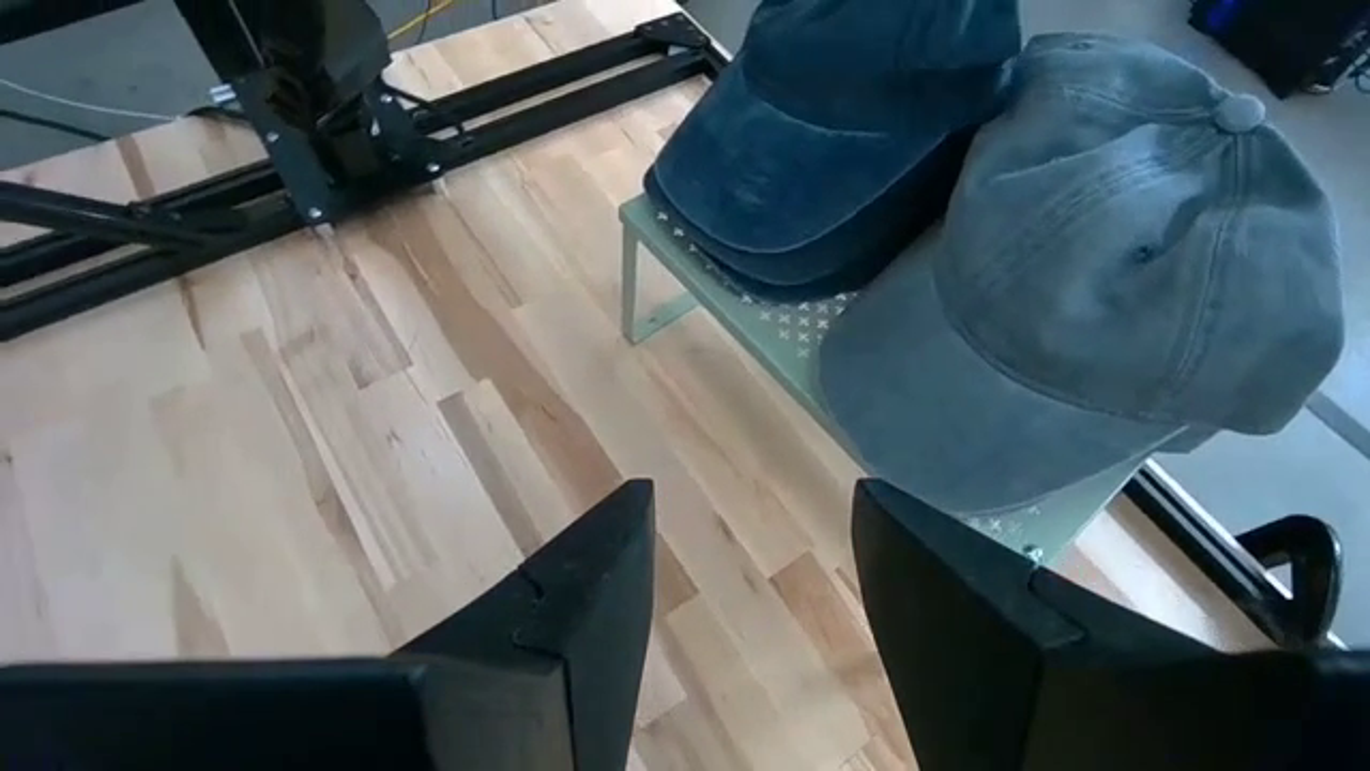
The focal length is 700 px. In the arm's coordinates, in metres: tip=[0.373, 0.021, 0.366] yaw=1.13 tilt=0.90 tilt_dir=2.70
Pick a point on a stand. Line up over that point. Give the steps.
Stand: pixel (825, 324)
Going straight down, the gripper lands at: (710, 724)
Error right in the image ≈ 0.065 m
Error up in the image ≈ 0.202 m
Image right, in the arm's axes = (cos(yaw), sin(yaw)) = (cos(1.13), sin(1.13)) = (0.427, 0.904)
Image up, in the arm's axes = (-sin(yaw), cos(yaw)) = (-0.904, 0.427)
Move = error right × image right + error up × image up = 0.065 × (0.427, 0.904) + 0.202 × (-0.904, 0.427) = (-0.155, 0.145) m
New position = tip + move = (0.373, 0.021) + (-0.155, 0.145) = (0.218, 0.166) m
Length of the move = √((-0.155)² + 0.145²) = 0.212 m
Already lined up (within 0.02 m)? 0.212 ≥ 0.02, so no
